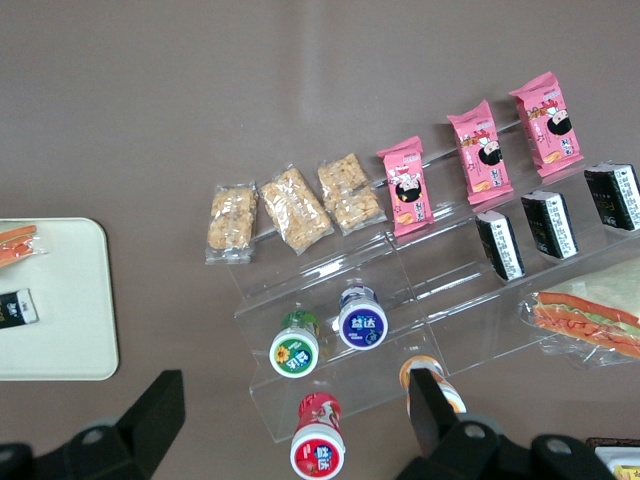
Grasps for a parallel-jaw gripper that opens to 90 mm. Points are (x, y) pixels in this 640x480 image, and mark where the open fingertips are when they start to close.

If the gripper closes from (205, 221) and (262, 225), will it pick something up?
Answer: Yes

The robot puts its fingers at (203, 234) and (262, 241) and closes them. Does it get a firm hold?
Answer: Yes

